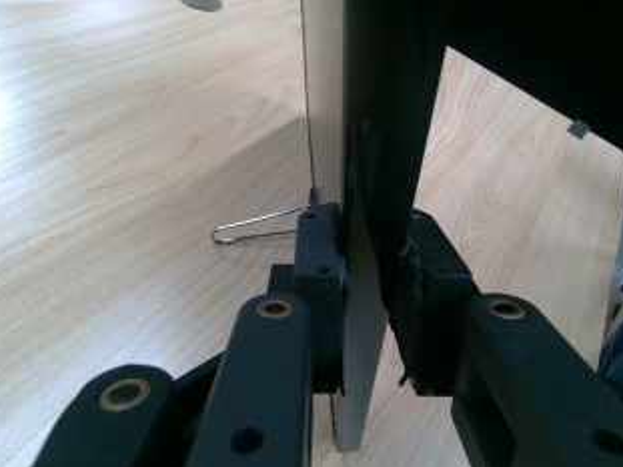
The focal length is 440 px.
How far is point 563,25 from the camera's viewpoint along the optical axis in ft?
2.467

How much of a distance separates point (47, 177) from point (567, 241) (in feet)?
1.416

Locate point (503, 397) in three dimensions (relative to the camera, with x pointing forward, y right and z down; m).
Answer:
(0.059, 0.027, 0.023)

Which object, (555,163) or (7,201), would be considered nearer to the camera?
(7,201)

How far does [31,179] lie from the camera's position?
284 millimetres

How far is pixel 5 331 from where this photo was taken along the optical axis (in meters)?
0.223

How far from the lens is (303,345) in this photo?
0.067m

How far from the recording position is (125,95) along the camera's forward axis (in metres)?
0.360

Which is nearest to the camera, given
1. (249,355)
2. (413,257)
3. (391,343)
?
(249,355)

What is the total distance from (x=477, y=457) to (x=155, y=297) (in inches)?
8.76

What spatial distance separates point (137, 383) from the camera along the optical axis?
0.062 metres

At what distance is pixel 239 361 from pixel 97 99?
34.9cm

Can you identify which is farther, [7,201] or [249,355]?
[7,201]

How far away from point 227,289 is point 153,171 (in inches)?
4.35

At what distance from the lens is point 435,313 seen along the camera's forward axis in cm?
7.9

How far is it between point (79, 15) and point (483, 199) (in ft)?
1.375

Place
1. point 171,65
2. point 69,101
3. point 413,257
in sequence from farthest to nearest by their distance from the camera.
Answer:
point 171,65, point 69,101, point 413,257

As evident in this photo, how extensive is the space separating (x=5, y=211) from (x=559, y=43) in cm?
87.0

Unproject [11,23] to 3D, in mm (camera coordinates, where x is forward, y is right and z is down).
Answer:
(378, -259, -182)

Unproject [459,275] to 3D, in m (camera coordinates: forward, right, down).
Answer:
(0.078, 0.027, 0.008)

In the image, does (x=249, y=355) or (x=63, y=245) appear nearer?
(x=249, y=355)

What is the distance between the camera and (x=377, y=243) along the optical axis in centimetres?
8.7

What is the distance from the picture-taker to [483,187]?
0.417 meters
